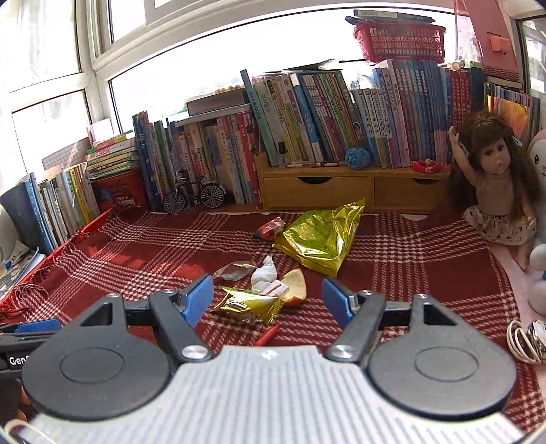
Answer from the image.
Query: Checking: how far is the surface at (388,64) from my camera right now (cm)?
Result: 40.0 cm.
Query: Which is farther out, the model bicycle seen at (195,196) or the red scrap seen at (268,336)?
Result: The model bicycle.
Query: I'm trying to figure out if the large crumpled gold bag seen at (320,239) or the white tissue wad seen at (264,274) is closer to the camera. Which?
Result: The white tissue wad.
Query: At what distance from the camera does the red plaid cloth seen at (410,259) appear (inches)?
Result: 14.1 in.
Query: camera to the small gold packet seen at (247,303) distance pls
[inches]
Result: 11.9 in.
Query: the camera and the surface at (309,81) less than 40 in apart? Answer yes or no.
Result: Yes.
